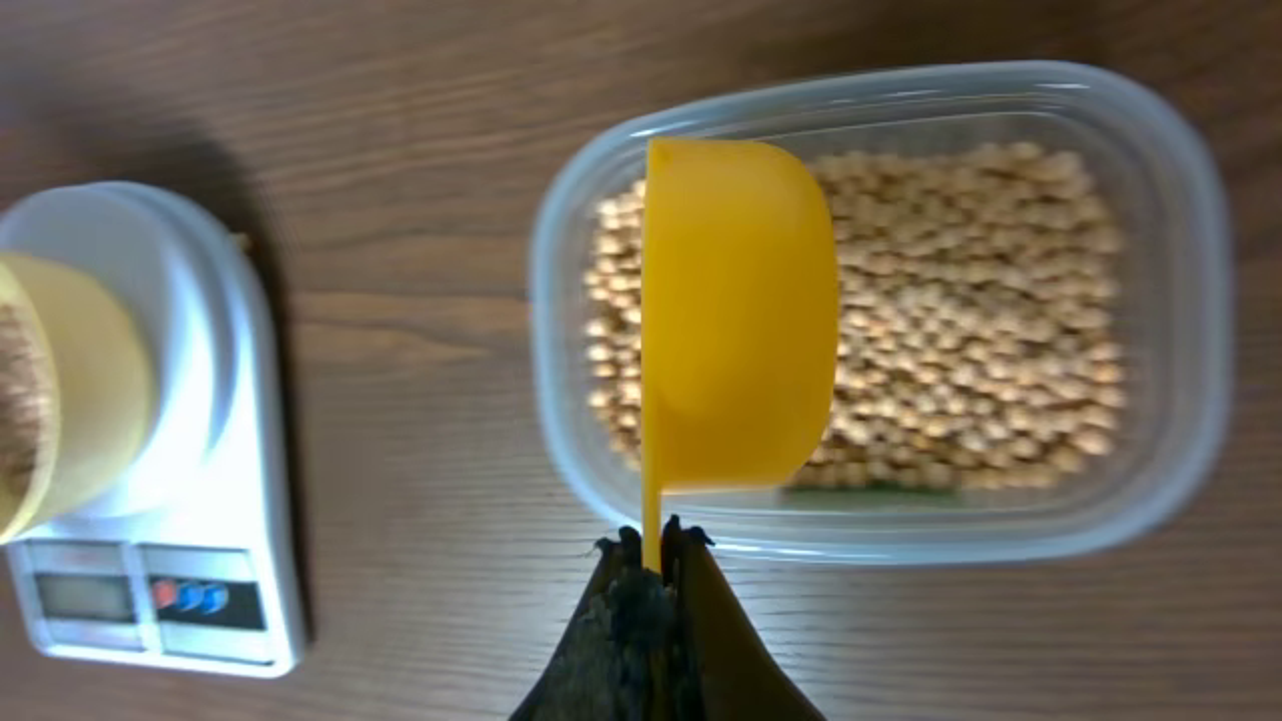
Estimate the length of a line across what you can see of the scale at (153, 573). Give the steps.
Physical size ≈ 21.9 cm
Edge pixels: (145, 188), (158, 666)
Size in the image = √((158 - 145)² + (666 - 188)²) = 478 px
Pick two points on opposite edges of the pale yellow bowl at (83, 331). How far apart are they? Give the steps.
Physical size ≈ 9.0 cm
Edge pixels: (78, 271), (78, 507)
Size in the image = 507 - 271 = 236 px
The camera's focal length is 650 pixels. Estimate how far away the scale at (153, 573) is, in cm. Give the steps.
Depth = focal length · physical size / size in the image = 650 · 21.9 / 478 = 29.8 cm
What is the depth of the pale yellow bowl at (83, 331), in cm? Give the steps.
Depth = focal length · physical size / size in the image = 650 · 9.0 / 236 = 24.8 cm
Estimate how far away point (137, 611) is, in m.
0.299
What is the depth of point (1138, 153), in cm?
14.4
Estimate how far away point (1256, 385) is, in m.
0.197
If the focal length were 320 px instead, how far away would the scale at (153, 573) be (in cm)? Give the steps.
Depth = focal length · physical size / size in the image = 320 · 21.9 / 478 = 14.7 cm
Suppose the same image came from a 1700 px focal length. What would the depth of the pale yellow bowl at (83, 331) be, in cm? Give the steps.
Depth = focal length · physical size / size in the image = 1700 · 9.0 / 236 = 64.8 cm
